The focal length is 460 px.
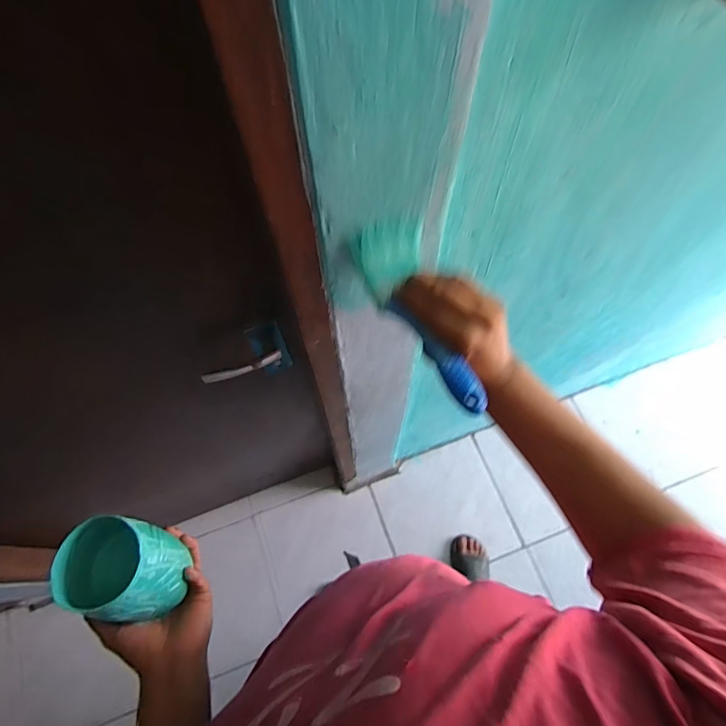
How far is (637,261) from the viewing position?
0.763m

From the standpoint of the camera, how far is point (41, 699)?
1.266 m

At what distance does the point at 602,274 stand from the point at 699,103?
1.077 feet

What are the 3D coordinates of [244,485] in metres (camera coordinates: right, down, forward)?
(-0.356, 0.366, 1.371)

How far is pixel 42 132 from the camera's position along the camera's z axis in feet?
1.991

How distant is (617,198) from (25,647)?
5.773 ft

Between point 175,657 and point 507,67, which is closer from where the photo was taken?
point 507,67

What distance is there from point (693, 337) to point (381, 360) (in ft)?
3.954

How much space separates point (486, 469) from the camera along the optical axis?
1489mm

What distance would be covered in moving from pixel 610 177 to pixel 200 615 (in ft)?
2.136

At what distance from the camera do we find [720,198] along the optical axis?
0.661m

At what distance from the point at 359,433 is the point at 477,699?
796 mm

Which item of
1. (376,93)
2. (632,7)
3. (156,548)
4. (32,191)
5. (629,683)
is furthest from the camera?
(32,191)

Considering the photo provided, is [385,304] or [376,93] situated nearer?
[376,93]

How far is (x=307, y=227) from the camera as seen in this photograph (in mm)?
396

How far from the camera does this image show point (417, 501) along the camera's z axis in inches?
57.41

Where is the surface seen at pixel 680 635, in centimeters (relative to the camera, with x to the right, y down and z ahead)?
(16.8, 14.4, 24.2)

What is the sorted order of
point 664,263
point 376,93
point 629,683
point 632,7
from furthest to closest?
1. point 664,263
2. point 632,7
3. point 376,93
4. point 629,683

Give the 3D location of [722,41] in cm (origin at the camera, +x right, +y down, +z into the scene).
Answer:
(31.0, -27.7, 39.4)

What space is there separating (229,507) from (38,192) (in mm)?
1048

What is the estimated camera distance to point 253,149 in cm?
31.3

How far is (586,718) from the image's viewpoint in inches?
8.19

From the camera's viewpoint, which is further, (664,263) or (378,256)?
(664,263)
